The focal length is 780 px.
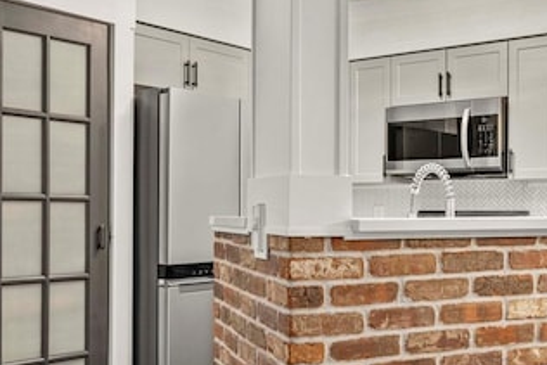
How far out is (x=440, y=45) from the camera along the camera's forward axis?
14.8 ft

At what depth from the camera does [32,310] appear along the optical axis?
3292 millimetres

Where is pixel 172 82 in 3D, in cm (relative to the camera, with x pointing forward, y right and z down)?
(416, -51, -51)

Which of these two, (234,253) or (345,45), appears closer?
(345,45)

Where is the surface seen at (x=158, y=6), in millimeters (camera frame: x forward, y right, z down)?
(4128, -569, -886)

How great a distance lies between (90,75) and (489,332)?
228 cm

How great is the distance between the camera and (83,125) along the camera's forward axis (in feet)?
11.5

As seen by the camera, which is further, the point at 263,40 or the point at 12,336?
the point at 12,336

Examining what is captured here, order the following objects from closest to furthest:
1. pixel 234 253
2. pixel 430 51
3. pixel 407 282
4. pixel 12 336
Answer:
pixel 407 282 → pixel 234 253 → pixel 12 336 → pixel 430 51

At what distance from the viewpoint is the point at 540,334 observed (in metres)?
1.91

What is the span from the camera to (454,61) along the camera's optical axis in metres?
4.41

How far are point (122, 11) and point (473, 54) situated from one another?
1.92 m

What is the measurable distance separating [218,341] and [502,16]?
274 centimetres

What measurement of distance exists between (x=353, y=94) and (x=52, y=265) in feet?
7.38

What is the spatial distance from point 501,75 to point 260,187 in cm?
263

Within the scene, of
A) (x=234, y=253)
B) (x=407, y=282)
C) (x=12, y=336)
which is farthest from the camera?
(x=12, y=336)

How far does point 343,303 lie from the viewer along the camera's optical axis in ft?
5.67

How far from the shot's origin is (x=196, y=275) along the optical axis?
3637 mm

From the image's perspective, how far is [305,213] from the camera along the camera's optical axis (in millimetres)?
1738

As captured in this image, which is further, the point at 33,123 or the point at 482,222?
the point at 33,123

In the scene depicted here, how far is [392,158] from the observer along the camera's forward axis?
4594mm

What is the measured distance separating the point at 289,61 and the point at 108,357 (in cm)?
214

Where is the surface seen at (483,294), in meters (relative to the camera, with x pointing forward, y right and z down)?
(1.85, 0.52, 0.27)
